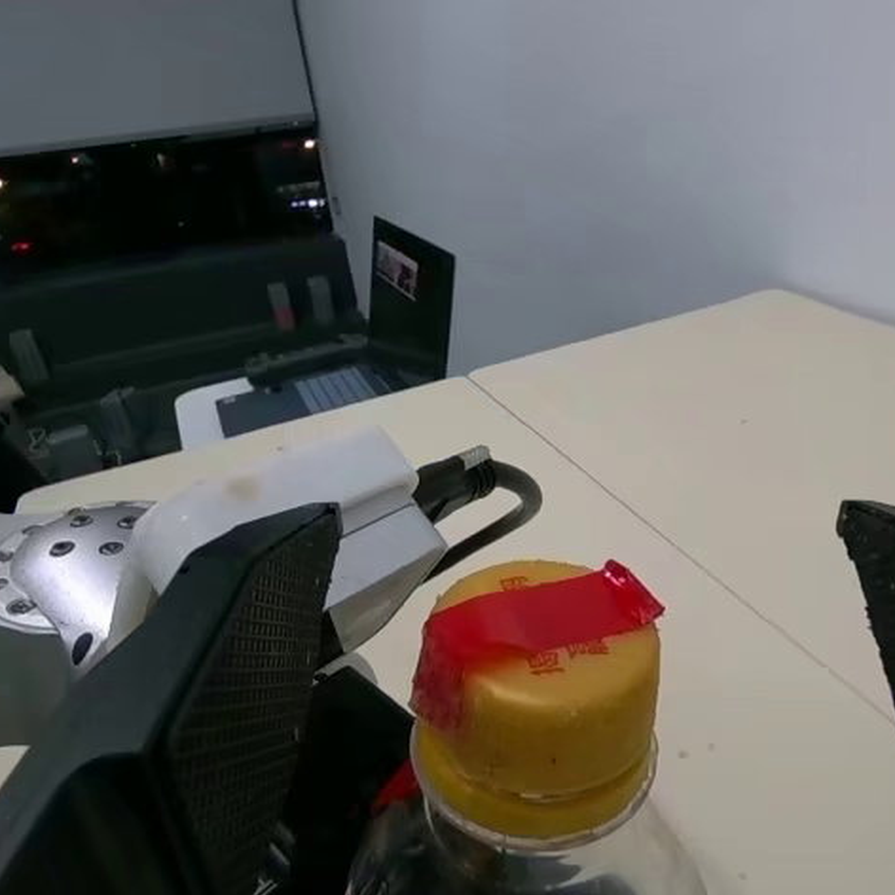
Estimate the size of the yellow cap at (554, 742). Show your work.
Actual size ≈ 2.9 cm
Endpoints: (420, 775), (652, 719)
Size in the image = √((652 − 420)² + (775 − 719)²) = 239 px
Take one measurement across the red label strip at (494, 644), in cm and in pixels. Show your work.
Actual size ≈ 3.1 cm
Endpoints: (413, 688), (629, 573)
Size in the image = √((629 − 413)² + (688 − 573)²) = 245 px
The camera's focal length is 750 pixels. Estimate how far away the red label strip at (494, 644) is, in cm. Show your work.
Distance from the camera = focal length × actual size ÷ size in the image = 750 × 3.1 ÷ 245 = 9.5 cm
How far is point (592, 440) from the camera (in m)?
0.56
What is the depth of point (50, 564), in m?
0.19
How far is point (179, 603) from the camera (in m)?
0.07
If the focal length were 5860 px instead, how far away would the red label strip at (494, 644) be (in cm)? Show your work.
Distance from the camera = focal length × actual size ÷ size in the image = 5860 × 3.1 ÷ 245 = 74.1 cm
